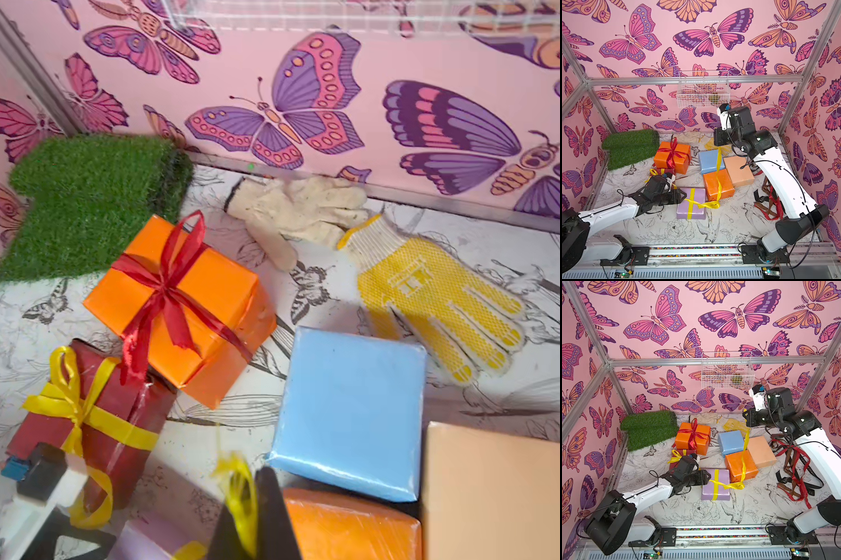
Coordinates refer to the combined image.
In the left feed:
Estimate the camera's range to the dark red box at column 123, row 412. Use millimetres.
416 mm
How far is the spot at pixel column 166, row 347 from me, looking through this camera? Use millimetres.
399 mm
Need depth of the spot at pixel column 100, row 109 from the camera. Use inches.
28.0 in
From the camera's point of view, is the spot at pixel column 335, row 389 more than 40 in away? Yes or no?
No
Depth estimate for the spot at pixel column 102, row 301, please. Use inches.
17.4 in
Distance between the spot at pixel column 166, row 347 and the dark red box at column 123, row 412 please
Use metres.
0.091 m
